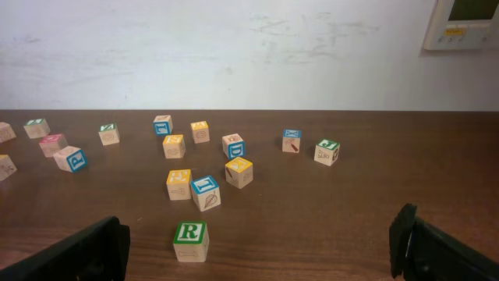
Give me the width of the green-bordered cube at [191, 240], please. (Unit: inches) 1.4 inches
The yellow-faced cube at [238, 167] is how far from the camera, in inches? 14.5 inches
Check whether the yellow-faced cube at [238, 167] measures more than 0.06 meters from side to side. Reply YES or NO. NO
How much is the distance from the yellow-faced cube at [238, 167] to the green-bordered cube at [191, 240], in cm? 13.5 centimeters
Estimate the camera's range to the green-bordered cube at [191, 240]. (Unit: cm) 25.9 centimeters
